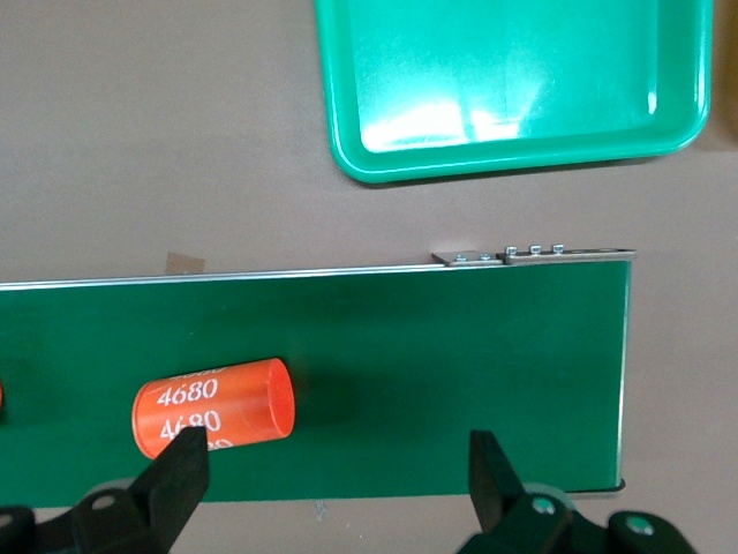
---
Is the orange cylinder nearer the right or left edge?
left
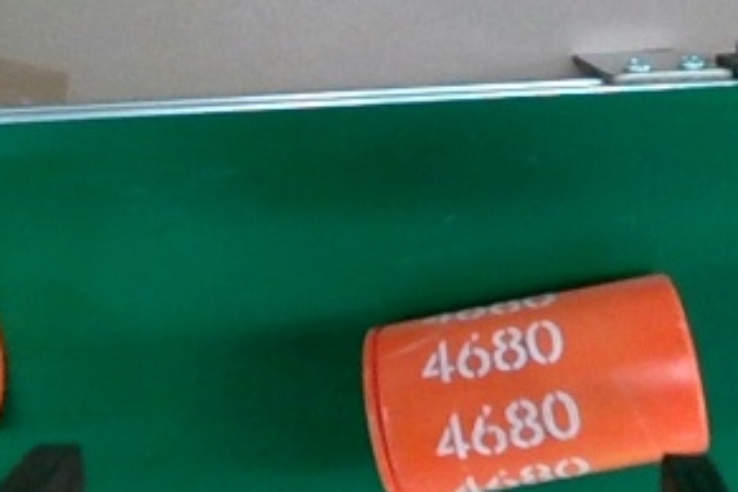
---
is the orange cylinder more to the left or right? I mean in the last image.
right
